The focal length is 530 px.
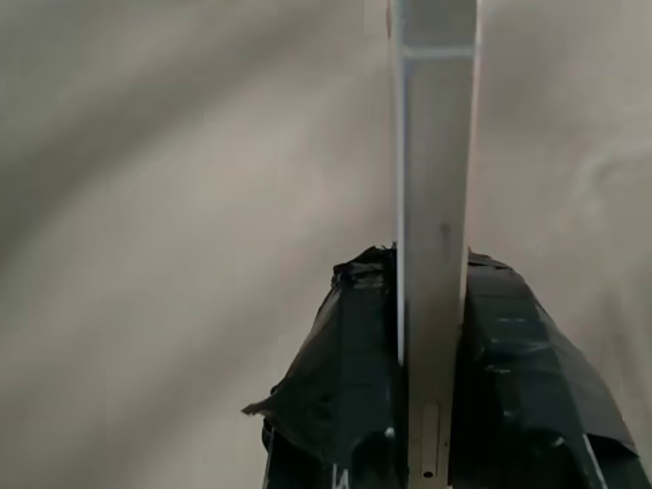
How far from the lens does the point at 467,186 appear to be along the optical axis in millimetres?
59

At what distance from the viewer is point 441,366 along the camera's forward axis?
0.066 meters

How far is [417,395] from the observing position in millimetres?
67

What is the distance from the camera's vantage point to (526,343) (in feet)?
0.206

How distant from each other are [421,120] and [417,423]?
0.126 feet

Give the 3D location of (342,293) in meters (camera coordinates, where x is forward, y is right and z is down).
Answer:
(0.073, 0.002, 0.007)

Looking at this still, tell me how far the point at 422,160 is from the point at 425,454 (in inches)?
1.57

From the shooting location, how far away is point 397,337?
6.5 centimetres

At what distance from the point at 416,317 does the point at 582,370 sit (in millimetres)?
21

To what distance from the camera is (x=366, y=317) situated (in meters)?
0.067

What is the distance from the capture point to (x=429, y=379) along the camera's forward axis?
0.067 m

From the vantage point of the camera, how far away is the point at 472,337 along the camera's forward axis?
2.54 inches

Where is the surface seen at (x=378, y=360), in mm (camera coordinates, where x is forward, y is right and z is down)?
(61, 6, 13)

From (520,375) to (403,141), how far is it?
1.16 inches

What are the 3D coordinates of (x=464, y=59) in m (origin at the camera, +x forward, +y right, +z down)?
(0.056, 0.015, -0.020)

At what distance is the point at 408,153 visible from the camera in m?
0.058
